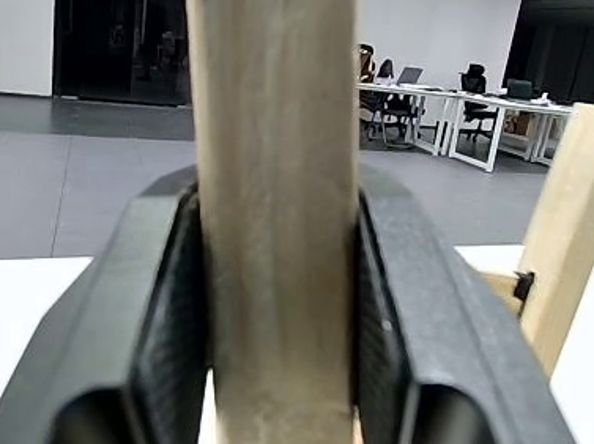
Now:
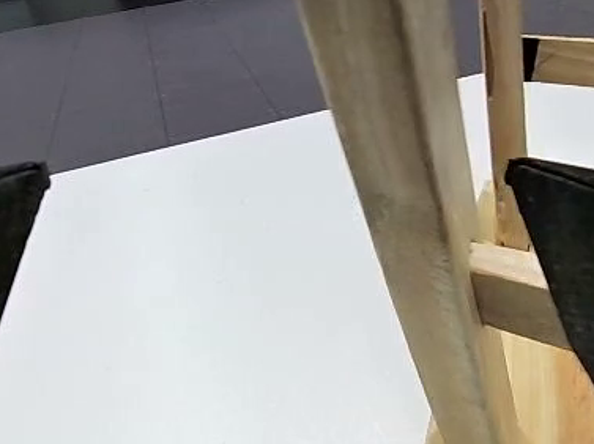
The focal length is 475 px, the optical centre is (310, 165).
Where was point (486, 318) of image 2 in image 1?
moved
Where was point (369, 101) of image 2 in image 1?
moved
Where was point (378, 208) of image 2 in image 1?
moved
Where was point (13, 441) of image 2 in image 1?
out of view
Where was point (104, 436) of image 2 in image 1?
out of view
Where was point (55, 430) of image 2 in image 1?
out of view
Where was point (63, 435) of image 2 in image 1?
out of view
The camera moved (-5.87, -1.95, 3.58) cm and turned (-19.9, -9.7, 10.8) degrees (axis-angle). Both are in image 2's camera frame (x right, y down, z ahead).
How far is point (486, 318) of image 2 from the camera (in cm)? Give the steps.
Match in image 1: it moved, so can't triangulate
Estimated depth: about 12.5 cm
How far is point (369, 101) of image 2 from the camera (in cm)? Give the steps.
Match in image 1: it moved, so can't triangulate
Estimated depth: about 8.7 cm
